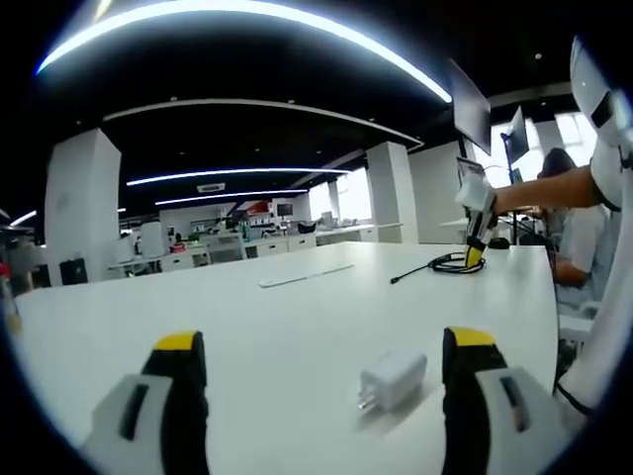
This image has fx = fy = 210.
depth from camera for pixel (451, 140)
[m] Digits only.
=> 4.06
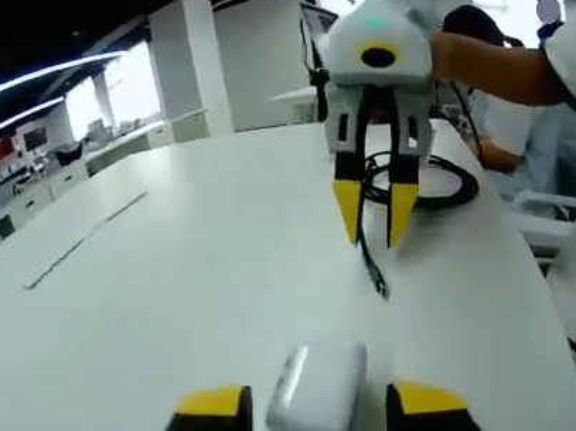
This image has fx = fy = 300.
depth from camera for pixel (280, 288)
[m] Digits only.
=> 0.20
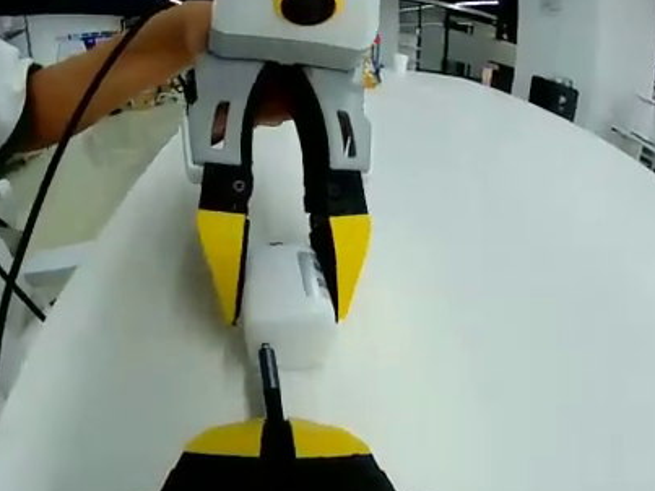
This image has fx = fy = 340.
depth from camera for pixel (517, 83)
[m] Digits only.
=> 2.70
